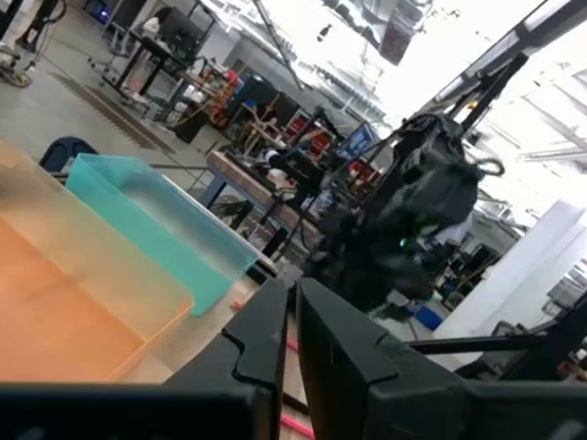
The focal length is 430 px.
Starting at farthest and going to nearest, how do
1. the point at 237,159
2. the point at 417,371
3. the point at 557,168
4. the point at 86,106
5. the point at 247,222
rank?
1. the point at 557,168
2. the point at 86,106
3. the point at 247,222
4. the point at 237,159
5. the point at 417,371

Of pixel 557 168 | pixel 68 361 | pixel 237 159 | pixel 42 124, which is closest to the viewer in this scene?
pixel 68 361

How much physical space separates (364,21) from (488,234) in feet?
8.473

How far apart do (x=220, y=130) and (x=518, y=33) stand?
3.088 meters

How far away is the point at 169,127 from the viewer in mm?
4818

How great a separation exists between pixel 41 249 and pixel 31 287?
67 mm

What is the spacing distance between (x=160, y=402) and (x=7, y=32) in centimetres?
454.4

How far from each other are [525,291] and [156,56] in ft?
14.589

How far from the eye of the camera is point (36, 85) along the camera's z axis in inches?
148.77

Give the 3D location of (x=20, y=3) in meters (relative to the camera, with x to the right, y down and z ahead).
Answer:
(-2.234, -1.778, 3.321)

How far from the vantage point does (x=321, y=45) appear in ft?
15.484

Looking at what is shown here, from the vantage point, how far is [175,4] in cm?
456.6

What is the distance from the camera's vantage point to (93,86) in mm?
4506

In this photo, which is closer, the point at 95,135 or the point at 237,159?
the point at 237,159

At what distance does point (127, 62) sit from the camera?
4696 millimetres

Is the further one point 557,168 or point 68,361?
point 557,168

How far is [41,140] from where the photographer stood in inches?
111.65

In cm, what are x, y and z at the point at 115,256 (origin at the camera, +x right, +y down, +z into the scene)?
(-17.7, 3.7, 41.1)

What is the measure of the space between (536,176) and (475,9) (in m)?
1.907

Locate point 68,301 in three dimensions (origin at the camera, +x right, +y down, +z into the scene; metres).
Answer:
(-0.207, 0.075, 0.375)

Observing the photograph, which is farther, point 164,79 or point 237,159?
point 164,79

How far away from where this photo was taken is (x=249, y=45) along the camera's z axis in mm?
4752

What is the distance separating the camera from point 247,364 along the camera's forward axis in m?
0.063
